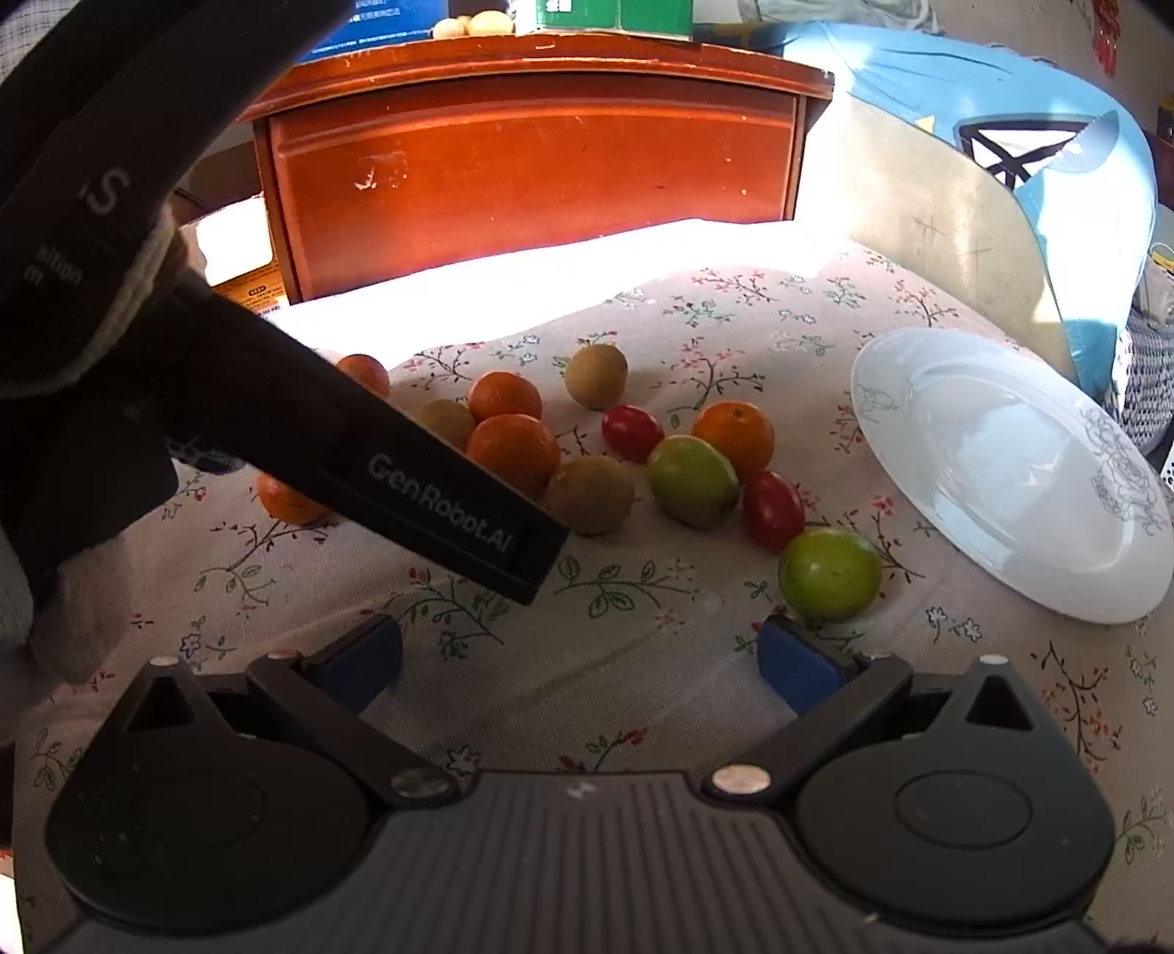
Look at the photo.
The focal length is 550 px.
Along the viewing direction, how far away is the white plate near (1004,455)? Around 0.206 metres.
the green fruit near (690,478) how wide Around 0.034 metres.
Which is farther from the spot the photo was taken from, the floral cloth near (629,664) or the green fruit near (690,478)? The green fruit.
